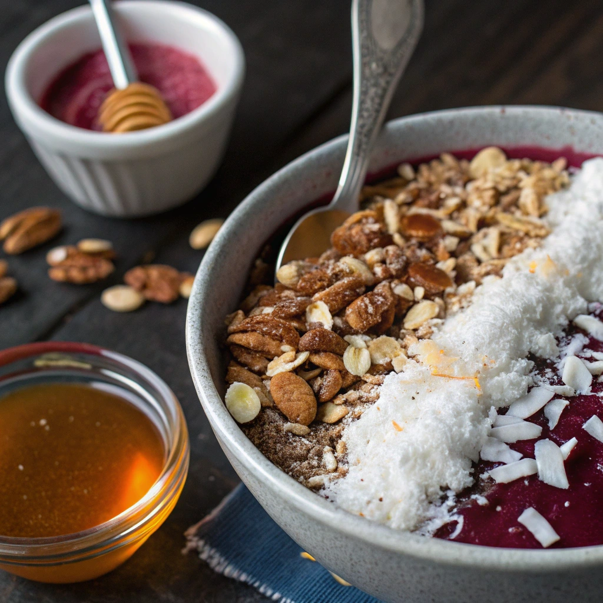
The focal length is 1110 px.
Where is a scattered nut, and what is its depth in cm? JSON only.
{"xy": [155, 282], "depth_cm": 52.3}
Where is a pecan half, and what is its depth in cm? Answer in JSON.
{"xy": [270, 328], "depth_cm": 41.9}
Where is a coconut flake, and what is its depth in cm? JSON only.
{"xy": [513, 471], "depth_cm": 38.1}
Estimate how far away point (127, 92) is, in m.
0.55
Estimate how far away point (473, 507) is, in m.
0.38
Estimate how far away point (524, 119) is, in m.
0.48
